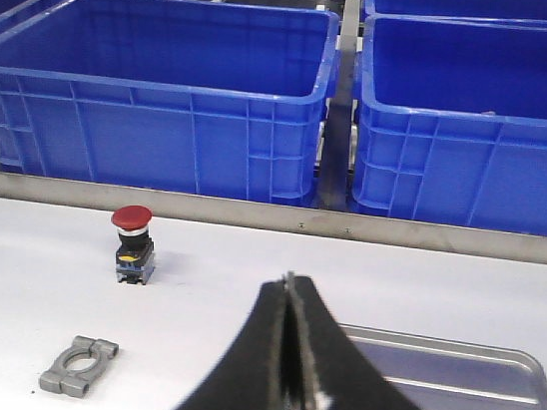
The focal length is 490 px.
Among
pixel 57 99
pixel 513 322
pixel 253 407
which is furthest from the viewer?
pixel 57 99

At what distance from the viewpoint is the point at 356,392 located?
0.231ft

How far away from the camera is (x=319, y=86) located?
0.544m

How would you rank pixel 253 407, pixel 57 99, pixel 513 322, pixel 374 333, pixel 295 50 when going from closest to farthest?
pixel 253 407 < pixel 374 333 < pixel 513 322 < pixel 57 99 < pixel 295 50

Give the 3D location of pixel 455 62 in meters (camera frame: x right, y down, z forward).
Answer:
(0.283, -0.222, 0.757)

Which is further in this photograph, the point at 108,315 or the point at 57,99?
the point at 57,99

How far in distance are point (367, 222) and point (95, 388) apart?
0.340 m

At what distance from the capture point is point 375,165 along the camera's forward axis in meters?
0.554

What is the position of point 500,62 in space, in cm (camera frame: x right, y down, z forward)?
(34.7, -21.8, 74.4)

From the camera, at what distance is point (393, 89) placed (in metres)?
0.800

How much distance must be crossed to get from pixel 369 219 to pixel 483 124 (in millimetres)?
168

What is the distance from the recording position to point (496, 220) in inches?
22.51

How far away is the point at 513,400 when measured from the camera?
1.350 ft

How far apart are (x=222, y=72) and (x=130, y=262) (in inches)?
17.39

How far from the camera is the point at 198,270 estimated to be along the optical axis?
1.779 feet

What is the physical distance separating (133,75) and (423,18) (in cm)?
49.4

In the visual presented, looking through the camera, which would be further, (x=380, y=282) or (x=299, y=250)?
(x=299, y=250)

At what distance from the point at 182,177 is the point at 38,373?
27.3cm

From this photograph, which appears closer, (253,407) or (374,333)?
(253,407)

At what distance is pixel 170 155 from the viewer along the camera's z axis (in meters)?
0.595

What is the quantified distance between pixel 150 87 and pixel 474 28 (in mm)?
491

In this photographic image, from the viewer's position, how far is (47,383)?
399 mm

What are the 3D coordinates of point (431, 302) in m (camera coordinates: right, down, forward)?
(0.163, 0.101, 0.514)
